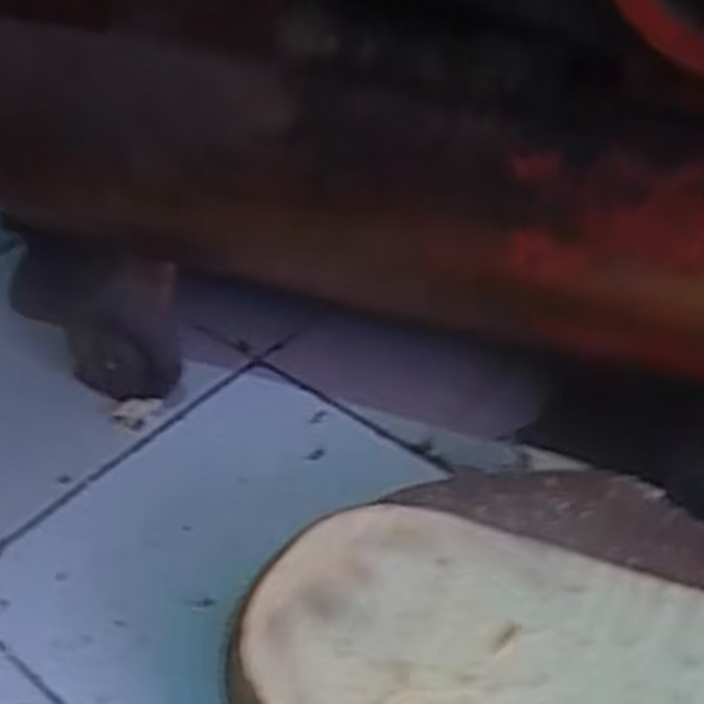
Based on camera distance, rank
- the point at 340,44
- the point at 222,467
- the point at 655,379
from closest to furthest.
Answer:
the point at 340,44 < the point at 655,379 < the point at 222,467

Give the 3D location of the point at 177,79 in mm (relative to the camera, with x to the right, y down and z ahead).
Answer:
(-106, -166, 647)

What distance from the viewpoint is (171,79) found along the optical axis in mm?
649

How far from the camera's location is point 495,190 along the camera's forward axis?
0.603 meters

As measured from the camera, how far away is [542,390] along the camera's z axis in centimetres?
73.9

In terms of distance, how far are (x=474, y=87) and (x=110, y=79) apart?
240 millimetres

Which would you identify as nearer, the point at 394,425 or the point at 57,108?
the point at 57,108

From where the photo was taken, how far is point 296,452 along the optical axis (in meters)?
0.768

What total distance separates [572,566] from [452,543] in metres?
0.064

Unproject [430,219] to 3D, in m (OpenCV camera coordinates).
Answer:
(0.045, -0.077, 0.635)

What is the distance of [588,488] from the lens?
0.636m

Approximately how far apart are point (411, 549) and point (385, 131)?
0.234 metres

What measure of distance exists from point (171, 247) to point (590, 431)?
1.028 feet

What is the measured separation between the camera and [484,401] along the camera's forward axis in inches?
30.41

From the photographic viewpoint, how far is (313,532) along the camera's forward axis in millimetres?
592

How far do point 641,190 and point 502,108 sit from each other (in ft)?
0.276

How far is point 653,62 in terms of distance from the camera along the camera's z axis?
544 millimetres

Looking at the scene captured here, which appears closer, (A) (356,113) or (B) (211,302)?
(A) (356,113)

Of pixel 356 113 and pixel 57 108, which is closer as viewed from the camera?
pixel 356 113

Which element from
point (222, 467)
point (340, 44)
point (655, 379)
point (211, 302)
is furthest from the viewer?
point (211, 302)

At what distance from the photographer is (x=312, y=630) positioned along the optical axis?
0.542 m

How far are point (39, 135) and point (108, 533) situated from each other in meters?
0.274

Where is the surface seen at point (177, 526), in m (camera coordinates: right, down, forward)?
(-0.117, 0.117, 0.712)
